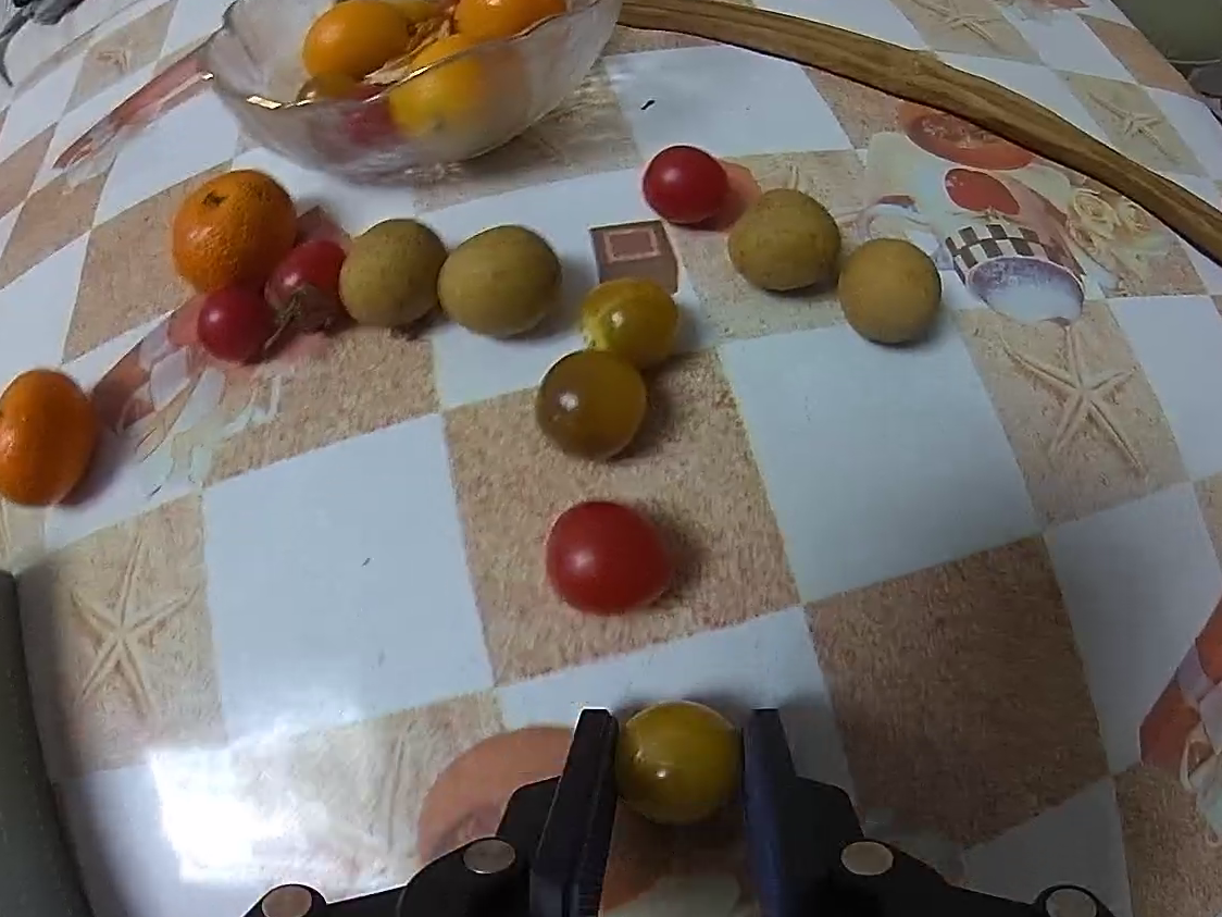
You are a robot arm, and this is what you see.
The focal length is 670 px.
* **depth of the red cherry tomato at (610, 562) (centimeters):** 12
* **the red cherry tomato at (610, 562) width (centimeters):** 2
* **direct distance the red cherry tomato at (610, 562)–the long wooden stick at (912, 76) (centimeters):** 20
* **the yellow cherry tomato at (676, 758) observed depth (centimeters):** 11
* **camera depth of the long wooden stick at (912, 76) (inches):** 7
